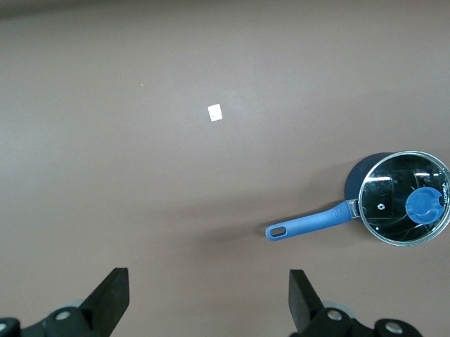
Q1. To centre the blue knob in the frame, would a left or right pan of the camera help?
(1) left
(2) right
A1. (2) right

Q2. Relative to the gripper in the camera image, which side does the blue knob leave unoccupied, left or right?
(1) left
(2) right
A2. (1) left

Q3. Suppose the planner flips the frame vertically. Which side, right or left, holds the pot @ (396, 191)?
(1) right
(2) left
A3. (1) right

